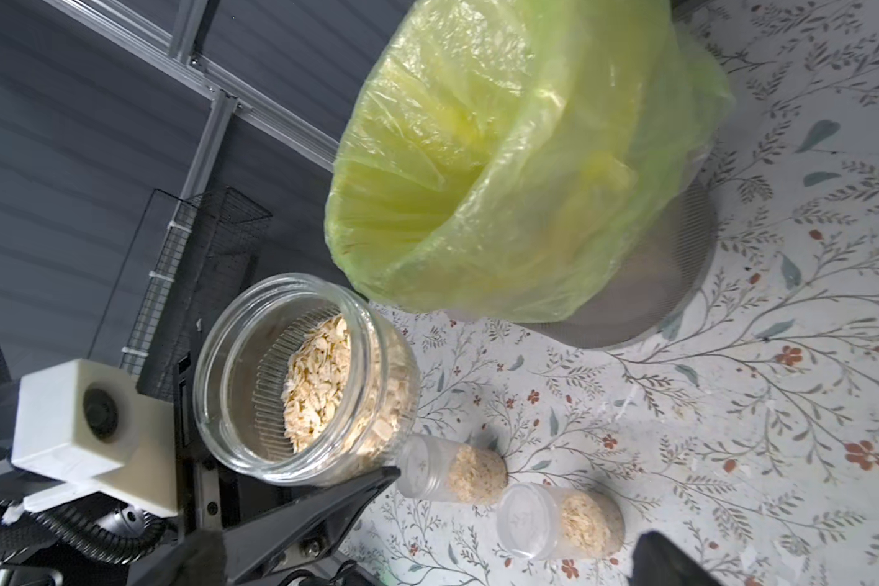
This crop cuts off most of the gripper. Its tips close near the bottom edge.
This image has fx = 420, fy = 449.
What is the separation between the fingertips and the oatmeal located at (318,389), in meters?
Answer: About 0.11 metres straight-line.
